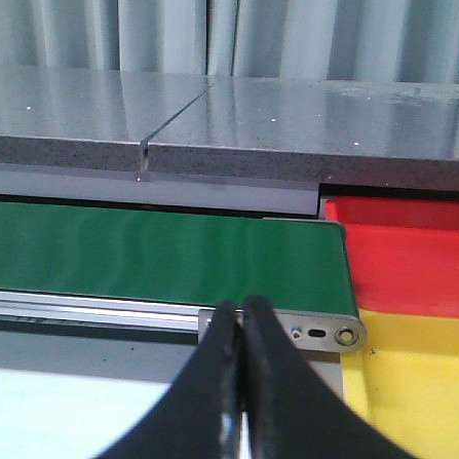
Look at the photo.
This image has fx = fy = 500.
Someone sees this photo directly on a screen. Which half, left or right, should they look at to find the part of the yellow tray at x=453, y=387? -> right
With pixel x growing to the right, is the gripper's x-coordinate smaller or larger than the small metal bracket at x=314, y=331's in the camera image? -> smaller
